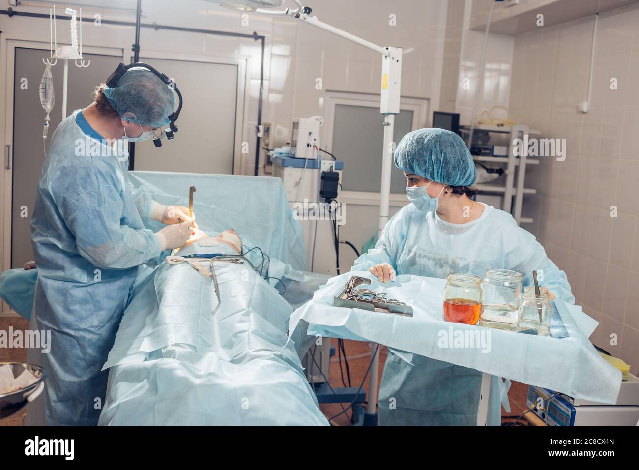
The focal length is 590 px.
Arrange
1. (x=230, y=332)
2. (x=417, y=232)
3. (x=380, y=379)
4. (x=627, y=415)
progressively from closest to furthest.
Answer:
(x=230, y=332) → (x=417, y=232) → (x=627, y=415) → (x=380, y=379)

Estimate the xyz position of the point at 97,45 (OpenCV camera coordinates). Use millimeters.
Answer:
(-1508, -1287, 4000)

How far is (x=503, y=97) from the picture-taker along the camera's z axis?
4422 millimetres

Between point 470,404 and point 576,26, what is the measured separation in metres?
2.68

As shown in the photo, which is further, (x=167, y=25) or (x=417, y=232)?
(x=167, y=25)

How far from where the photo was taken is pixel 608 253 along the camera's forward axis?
3.28m

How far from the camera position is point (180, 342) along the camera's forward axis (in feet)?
5.07

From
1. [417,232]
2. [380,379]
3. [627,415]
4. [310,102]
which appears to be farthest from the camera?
[310,102]

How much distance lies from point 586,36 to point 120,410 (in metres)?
3.40

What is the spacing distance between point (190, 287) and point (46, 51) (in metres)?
2.89

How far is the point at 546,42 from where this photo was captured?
395 centimetres

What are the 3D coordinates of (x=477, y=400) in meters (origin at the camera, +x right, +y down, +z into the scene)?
(0.54, 0.56, 2.00)

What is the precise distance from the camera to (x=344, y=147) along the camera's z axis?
4617 millimetres

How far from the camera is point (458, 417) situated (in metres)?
2.04

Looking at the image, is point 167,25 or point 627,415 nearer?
point 627,415

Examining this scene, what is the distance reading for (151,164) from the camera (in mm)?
4250

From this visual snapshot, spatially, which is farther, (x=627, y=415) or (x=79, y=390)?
(x=627, y=415)

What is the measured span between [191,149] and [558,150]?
2.53m

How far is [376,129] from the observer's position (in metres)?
4.65

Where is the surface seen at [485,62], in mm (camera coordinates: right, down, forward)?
(1226, -1273, 4340)

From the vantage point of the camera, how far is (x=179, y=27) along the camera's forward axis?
4.09 m

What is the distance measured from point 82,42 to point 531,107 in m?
3.15
